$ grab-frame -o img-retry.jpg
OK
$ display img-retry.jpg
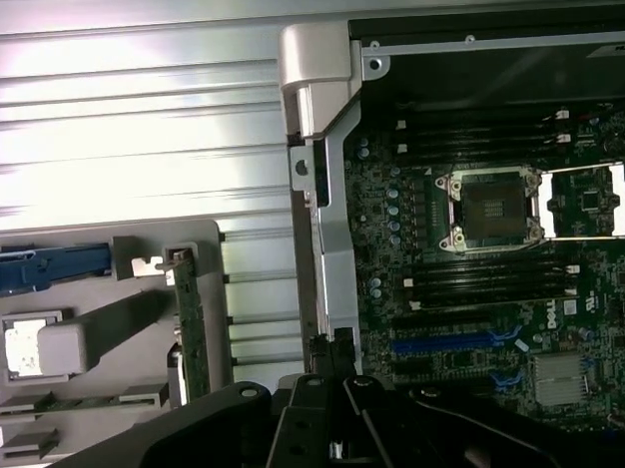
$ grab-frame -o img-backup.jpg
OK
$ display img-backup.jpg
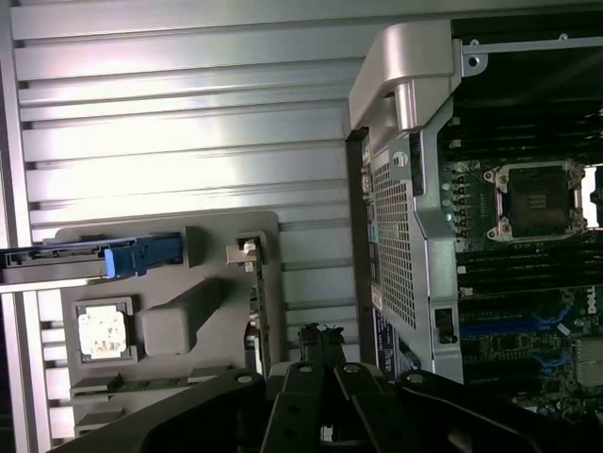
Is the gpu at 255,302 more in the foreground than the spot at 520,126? yes
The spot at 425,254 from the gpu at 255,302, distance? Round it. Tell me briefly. They're about 0.14 meters apart.
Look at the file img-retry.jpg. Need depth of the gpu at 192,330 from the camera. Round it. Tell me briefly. Somewhere near 0.31 meters.
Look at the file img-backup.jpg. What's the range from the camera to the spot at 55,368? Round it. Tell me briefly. I'd estimate 0.37 meters.
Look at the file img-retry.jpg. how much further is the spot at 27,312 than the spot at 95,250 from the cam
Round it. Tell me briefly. By about 0.05 meters.
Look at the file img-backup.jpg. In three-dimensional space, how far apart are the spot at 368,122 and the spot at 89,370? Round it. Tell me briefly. Best guess: 0.35 meters.
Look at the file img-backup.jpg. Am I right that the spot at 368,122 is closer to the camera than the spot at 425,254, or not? no
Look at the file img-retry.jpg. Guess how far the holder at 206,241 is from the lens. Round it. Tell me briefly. It's roughly 0.36 meters from the lens.
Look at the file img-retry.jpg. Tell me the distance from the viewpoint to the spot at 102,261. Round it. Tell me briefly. 0.31 meters or so.
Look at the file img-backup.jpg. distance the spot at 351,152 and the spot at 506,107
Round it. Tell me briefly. 0.15 meters or so.
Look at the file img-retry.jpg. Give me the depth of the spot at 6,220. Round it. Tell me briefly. The camera is 0.36 meters from the spot at 6,220.
